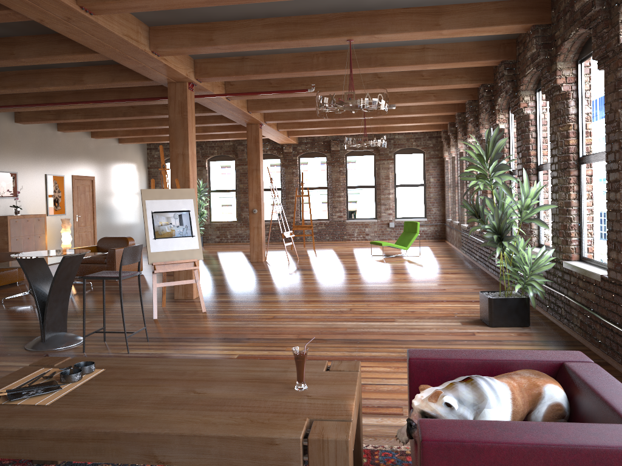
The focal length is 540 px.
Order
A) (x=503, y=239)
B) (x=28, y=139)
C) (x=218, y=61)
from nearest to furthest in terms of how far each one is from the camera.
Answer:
(x=503, y=239), (x=218, y=61), (x=28, y=139)

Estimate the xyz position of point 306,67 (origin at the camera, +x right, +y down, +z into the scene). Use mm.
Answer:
(-62, -1919, 7343)

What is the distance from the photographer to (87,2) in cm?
464

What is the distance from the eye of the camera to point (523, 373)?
232cm

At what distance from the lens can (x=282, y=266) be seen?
11186mm

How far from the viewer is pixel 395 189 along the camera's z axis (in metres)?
16.5

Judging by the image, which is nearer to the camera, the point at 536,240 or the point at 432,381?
the point at 432,381

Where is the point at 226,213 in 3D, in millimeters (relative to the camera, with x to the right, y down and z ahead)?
(-2696, 184, 17243)

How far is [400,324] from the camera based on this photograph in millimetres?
5806

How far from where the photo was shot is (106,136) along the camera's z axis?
13981 millimetres

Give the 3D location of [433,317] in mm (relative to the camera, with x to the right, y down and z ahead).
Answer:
(1389, 1244, 6109)

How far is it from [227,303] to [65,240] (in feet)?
20.2

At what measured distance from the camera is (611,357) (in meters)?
4.32

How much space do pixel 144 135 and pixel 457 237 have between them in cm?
836

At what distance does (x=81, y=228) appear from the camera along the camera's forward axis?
533 inches

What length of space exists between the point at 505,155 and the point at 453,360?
6363mm

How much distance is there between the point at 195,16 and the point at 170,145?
7.52 feet

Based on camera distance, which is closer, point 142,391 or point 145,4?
point 142,391

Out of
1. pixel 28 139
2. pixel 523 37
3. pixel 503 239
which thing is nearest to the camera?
pixel 503 239

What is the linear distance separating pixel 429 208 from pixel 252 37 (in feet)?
37.1

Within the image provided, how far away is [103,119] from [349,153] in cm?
781

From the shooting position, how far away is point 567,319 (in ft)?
17.7

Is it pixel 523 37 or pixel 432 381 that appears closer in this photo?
pixel 432 381
